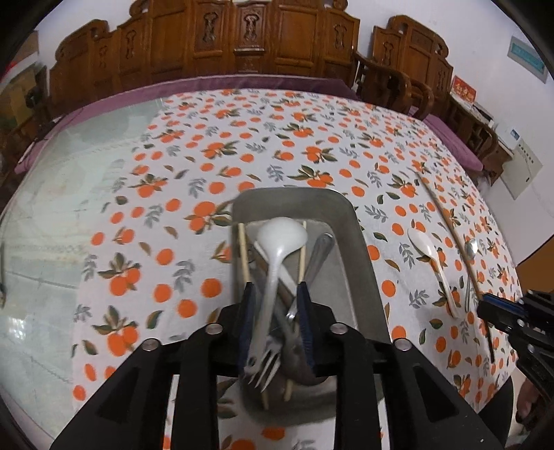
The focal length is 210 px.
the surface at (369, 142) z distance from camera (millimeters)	387
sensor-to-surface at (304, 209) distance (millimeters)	240
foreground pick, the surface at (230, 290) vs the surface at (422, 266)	surface at (230, 290)
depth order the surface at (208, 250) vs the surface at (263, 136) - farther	surface at (263, 136)
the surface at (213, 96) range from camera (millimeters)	442
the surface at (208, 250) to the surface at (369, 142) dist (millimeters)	379
